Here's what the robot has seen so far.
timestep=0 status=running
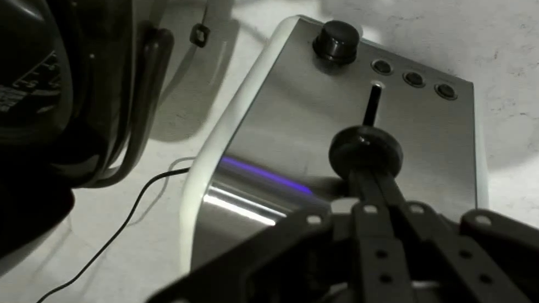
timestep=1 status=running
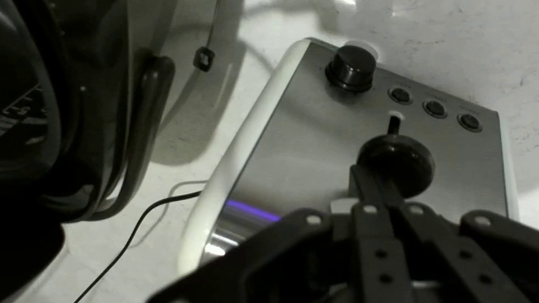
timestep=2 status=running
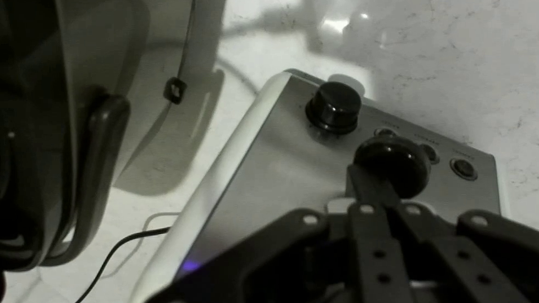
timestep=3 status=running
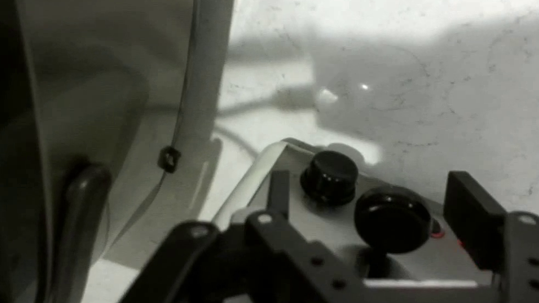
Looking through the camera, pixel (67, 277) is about 18.5 cm away.
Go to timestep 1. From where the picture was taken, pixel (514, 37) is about 24.1 cm away.
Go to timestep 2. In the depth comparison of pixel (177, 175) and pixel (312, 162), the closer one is pixel (312, 162).
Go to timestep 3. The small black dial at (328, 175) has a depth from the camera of 19.4 cm.
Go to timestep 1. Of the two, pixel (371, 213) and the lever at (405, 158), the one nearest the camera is pixel (371, 213).
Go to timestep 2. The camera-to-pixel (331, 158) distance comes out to 20.1 cm.
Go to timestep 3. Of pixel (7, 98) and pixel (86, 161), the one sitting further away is pixel (86, 161).
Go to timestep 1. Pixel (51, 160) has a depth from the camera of 19.3 cm.
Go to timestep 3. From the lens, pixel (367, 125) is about 24.0 cm away.
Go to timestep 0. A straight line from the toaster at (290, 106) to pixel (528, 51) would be 17.9 cm long.
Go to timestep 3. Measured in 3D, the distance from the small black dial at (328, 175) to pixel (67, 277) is 12.6 cm.
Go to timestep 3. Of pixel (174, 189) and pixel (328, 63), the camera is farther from pixel (174, 189).
